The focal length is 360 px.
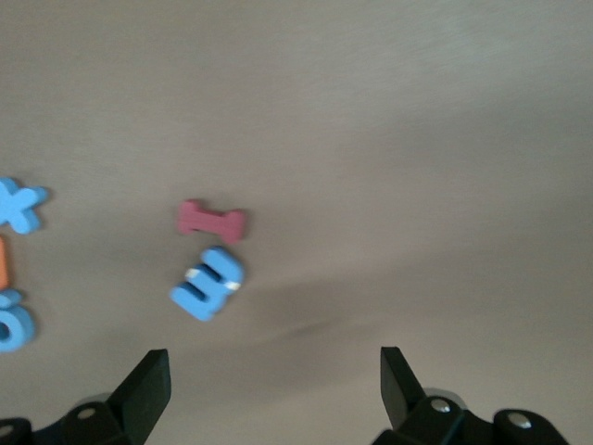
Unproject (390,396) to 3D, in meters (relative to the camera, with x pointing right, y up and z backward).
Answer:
(0.034, -0.064, -0.132)

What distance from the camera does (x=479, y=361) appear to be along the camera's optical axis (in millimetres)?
207

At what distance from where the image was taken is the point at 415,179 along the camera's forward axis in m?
0.186

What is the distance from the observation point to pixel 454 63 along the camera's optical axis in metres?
0.175

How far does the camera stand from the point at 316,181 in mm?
185

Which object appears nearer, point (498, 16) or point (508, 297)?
point (498, 16)

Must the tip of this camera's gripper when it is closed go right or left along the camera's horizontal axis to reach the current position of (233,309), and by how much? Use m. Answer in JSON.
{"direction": "left", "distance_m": 0.025}

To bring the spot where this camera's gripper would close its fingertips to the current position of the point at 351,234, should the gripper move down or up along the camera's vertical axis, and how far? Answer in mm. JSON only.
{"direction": "up", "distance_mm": 54}

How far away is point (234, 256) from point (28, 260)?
4.36 inches

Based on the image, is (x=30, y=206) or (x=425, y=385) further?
(x=425, y=385)

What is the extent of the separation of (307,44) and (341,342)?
0.158 m

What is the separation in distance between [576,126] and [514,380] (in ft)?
0.480

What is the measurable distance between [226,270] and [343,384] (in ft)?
0.319

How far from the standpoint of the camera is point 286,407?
0.691ft

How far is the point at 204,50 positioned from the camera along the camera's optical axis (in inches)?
6.76

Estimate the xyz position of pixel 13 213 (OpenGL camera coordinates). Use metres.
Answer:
(-0.142, 0.005, -0.177)

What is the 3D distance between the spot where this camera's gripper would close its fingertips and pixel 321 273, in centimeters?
5.1

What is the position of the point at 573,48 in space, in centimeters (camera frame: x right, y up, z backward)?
(13.5, 8.6, -17.5)

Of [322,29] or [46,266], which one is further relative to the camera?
[46,266]

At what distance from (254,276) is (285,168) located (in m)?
0.061

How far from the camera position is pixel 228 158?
18.2 cm

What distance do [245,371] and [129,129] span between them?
0.145 metres

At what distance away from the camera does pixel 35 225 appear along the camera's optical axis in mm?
183

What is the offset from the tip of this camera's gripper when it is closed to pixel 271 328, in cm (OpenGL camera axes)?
(-0.5, 0.1, -3.7)

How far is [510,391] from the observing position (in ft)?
0.696
